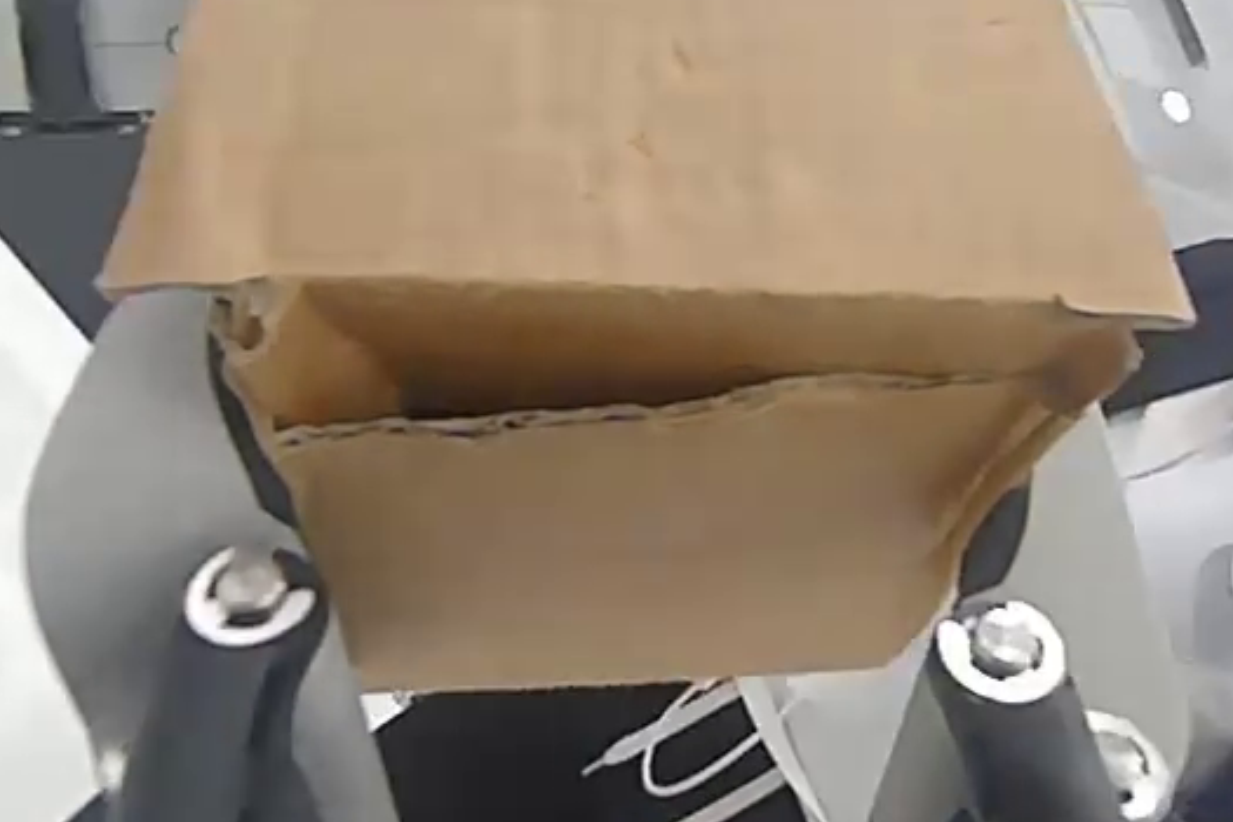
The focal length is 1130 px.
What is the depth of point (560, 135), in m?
0.098
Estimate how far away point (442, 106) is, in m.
0.099
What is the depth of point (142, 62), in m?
0.326
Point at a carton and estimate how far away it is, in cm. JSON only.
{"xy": [618, 55], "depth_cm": 10.4}
